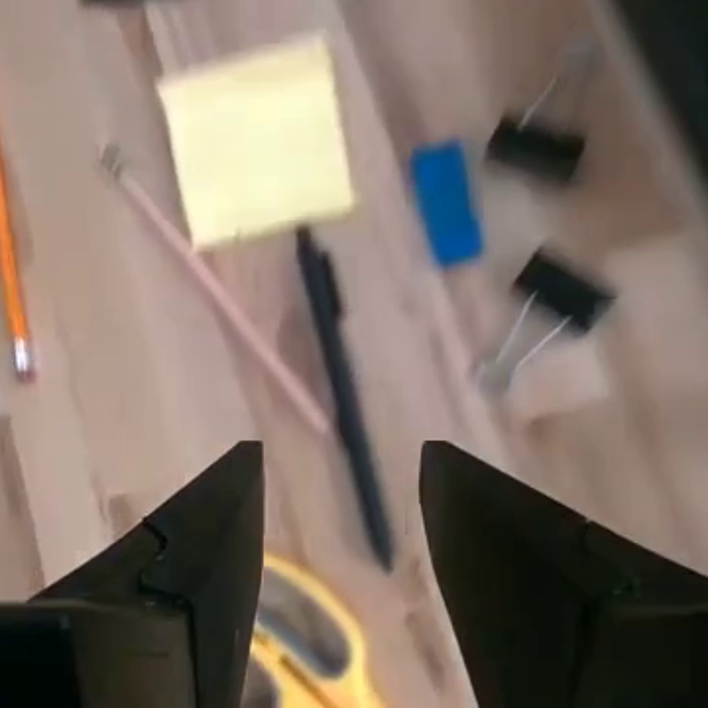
If the camera image is displayed rotated a half-turn, which side, left or right, would the yellow-handled scissors be on relative to the blue block at x=439, y=160?
a) right b) left
-> a
Which side of the blue block at x=439, y=160, left or right, should a spoon go if it must sit between the blue block at x=439, y=160 and the yellow-handled scissors in the picture?
a) left b) right
-> a
If you index the photo as a matrix with rows counted from the top, does the blue block at x=439, y=160 sit in an earlier row than the yellow-handled scissors?
a) no b) yes
-> b
In standard image coordinates, where y grows downward, which of the blue block at x=439, y=160 or the yellow-handled scissors has the larger y value?
a) the blue block b) the yellow-handled scissors
-> b
